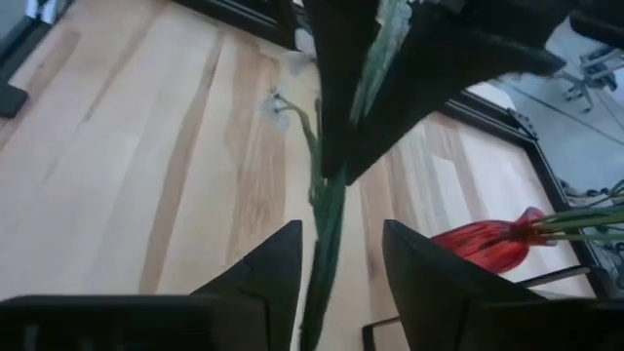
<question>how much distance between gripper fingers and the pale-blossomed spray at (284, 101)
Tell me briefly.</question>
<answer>The pale-blossomed spray at (284, 101) lies roughly 28.4 cm from the fingertips.</answer>
